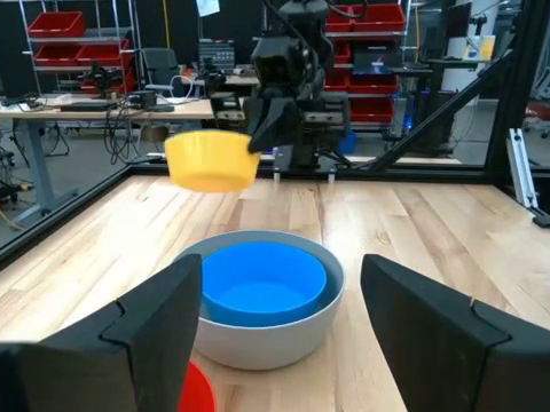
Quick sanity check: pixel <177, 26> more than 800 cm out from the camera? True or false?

false

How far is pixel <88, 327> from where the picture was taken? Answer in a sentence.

The camera is separated from pixel <88, 327> by 6.2 cm.

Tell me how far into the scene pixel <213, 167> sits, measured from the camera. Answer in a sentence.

The distance between the lens and pixel <213, 167> is 39.8 cm.

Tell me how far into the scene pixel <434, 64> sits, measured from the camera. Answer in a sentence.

The photo places pixel <434, 64> at a depth of 342.7 cm.

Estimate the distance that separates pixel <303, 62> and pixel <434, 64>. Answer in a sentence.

The Euclidean distance from pixel <303, 62> to pixel <434, 64> measures 345.3 cm.

